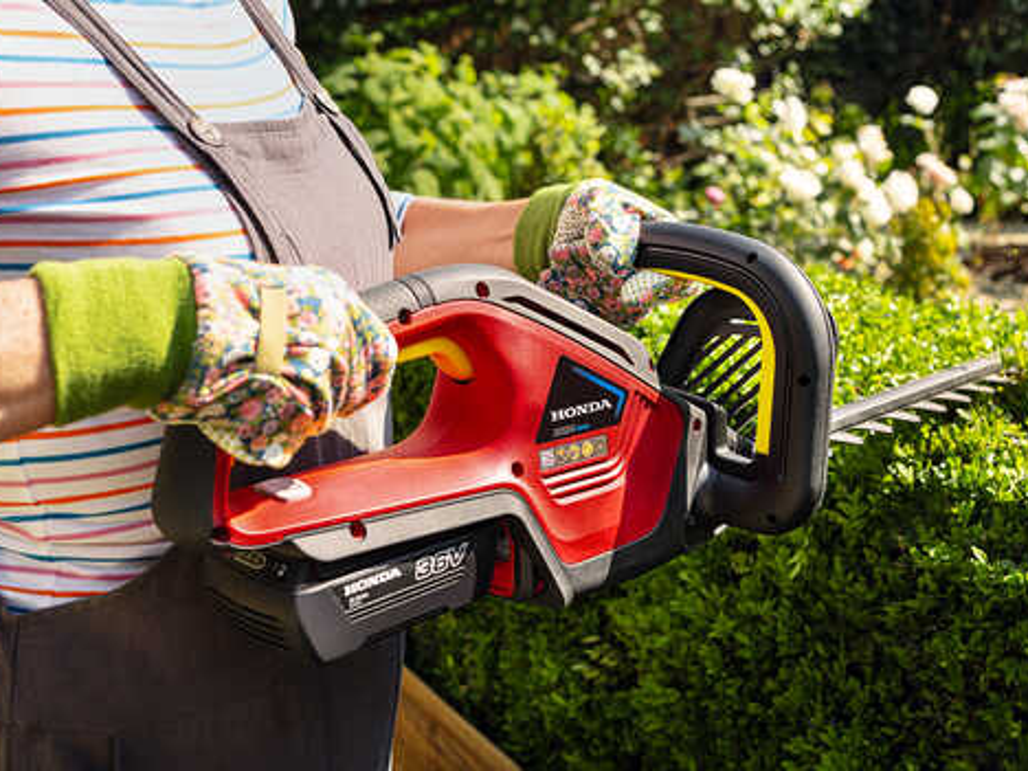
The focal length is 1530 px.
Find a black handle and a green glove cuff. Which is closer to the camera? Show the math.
Black handle: at (780, 376), depth: about 104.8 cm
Green glove cuff: at (117, 332), depth: about 74.8 cm
Compare the depths: 74.8 < 104.8
Answer: green glove cuff
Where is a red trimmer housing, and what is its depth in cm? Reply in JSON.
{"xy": [523, 455], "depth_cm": 101.1}
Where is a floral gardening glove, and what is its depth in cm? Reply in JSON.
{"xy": [216, 350], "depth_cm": 76.4}
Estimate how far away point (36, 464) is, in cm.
86.7
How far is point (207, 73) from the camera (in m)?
0.903
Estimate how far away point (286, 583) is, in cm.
87.8
